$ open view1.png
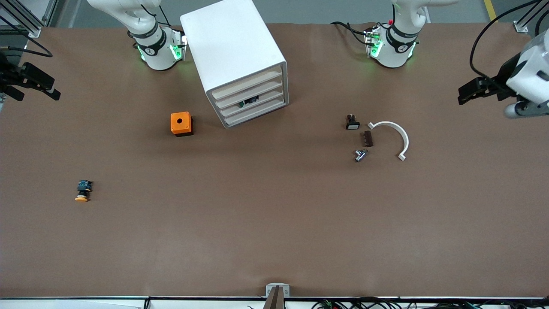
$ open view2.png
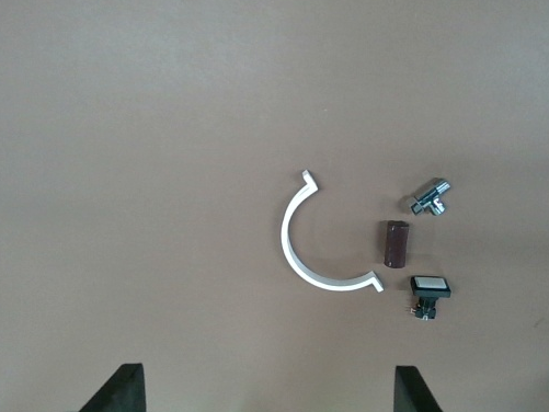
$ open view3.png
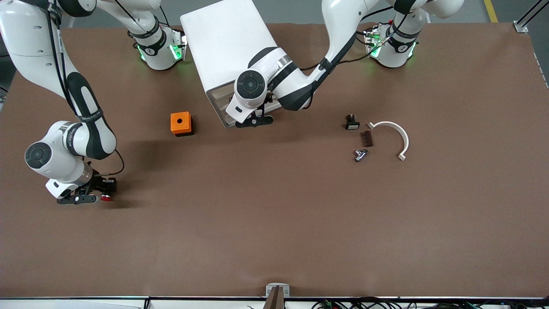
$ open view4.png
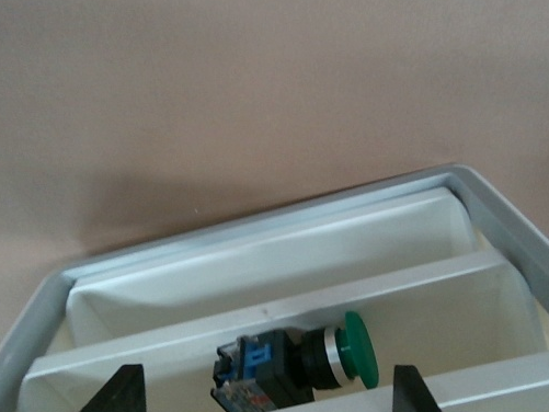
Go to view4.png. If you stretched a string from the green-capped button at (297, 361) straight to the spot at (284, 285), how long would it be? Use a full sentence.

The 3D distance between the green-capped button at (297, 361) and the spot at (284, 285) comes to 3.1 inches.

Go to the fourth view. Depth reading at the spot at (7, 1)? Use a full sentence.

The distance between the lens and the spot at (7, 1) is 8.7 inches.

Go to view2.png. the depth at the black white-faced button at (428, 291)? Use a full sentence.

Along the camera's viewing axis, the black white-faced button at (428, 291) is 22.5 inches out.

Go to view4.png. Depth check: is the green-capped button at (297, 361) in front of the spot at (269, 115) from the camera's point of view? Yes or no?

Yes.

